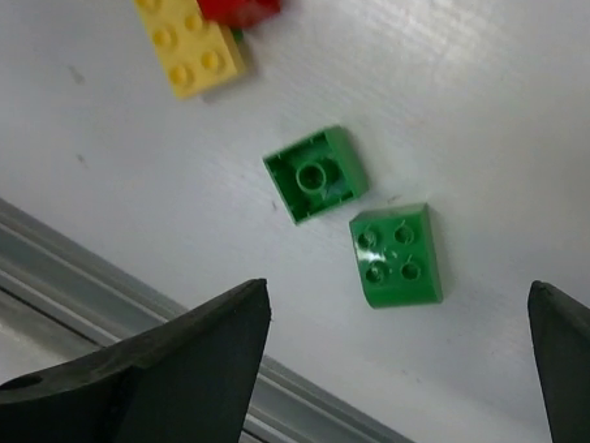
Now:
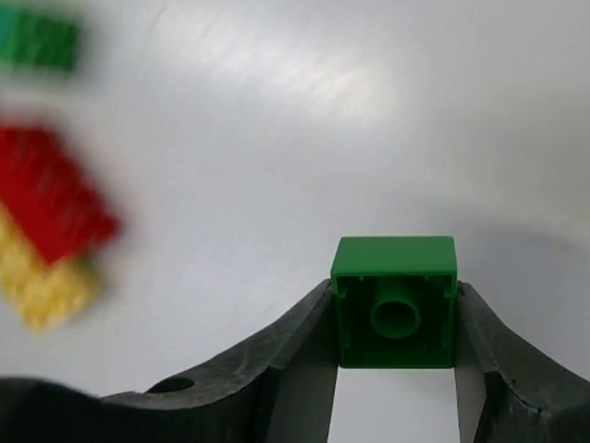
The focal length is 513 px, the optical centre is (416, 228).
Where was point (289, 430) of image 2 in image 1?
on the gripper
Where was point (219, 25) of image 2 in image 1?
out of view
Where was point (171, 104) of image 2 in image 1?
out of view
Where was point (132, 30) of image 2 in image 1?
out of view
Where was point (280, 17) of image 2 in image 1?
out of view
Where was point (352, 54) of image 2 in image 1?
out of view
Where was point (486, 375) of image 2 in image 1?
on the gripper
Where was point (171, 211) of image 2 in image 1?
out of view
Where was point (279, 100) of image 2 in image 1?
out of view
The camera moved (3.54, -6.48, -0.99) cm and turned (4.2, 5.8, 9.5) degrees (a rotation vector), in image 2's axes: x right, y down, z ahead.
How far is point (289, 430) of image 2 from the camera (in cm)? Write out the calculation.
Match in image 1: it moves with the camera, so can't triangulate
Depth ≈ 8.7 cm
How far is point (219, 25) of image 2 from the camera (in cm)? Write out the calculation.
Match in image 1: out of view, so can't triangulate
Depth ≈ 20.5 cm
